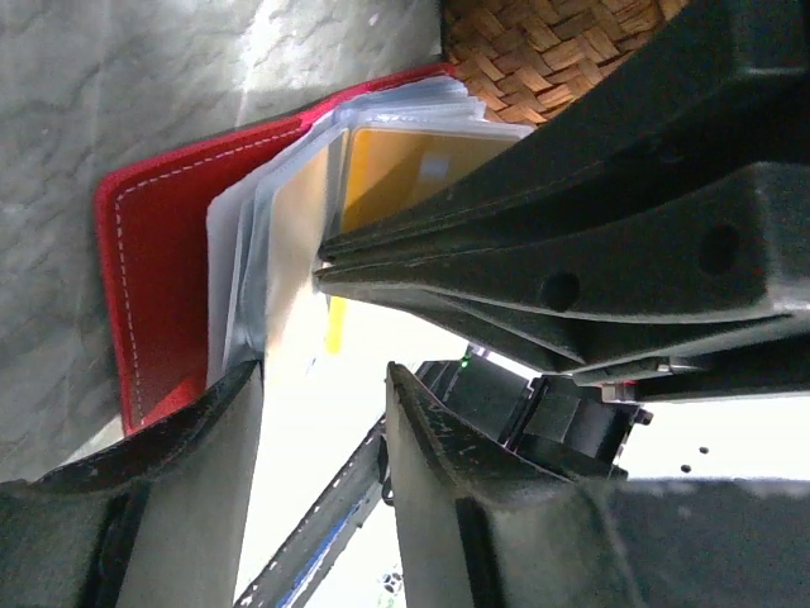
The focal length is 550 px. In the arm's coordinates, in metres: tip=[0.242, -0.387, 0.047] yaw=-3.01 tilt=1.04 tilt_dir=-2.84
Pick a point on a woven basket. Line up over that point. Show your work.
Woven basket: at (534, 50)
Spot straight below the gripper: (278, 349)
Offset right in the picture ≈ 0.110 m
Offset up in the picture ≈ 0.057 m
Picture right, in the arm's axes = (cos(yaw), sin(yaw)) = (cos(-3.01), sin(-3.01)) = (-0.991, -0.131)
Picture up, in the arm's axes = (-sin(yaw), cos(yaw)) = (0.131, -0.991)
Move = offset right · picture right + offset up · picture up = 0.110 · (-0.991, -0.131) + 0.057 · (0.131, -0.991) = (-0.102, -0.071) m
New position = tip + move = (0.242, -0.387) + (-0.102, -0.071) = (0.140, -0.458) m
Length of the move = √((-0.102)² + (-0.071)²) = 0.124 m
Lined up already (within 0.02 m)? 0.124 ≥ 0.02, so no
